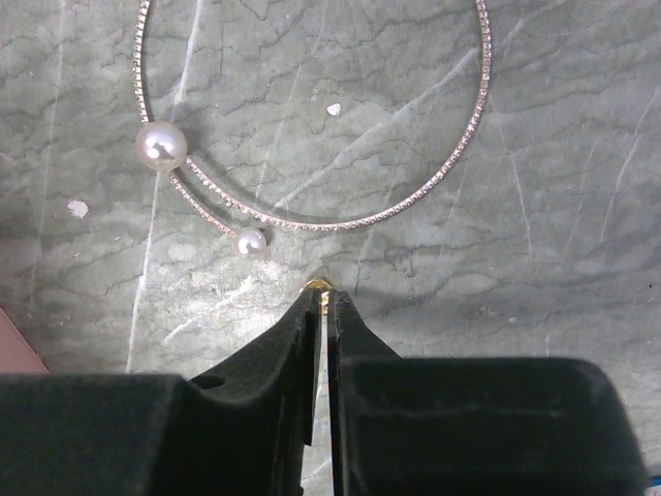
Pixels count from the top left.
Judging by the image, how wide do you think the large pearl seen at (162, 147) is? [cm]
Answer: Around 1.5 cm across.
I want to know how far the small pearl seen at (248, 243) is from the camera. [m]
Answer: About 0.150 m from the camera.
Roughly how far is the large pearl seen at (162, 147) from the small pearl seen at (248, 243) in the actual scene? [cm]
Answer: approx 4.0 cm
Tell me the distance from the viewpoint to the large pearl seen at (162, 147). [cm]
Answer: It's 13.7 cm away.
